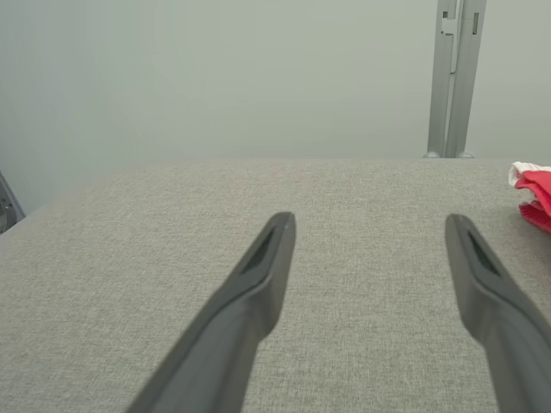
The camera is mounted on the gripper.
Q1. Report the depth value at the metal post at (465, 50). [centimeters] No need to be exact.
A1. about 61 cm

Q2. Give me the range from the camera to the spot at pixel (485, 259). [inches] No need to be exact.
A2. about 3 in

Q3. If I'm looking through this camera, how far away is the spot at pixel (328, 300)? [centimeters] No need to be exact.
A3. about 25 cm

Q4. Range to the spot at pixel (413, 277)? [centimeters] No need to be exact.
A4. about 25 cm

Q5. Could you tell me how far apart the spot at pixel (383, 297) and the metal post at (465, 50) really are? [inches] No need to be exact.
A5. about 22 in

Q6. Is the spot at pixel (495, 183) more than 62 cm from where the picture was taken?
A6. no

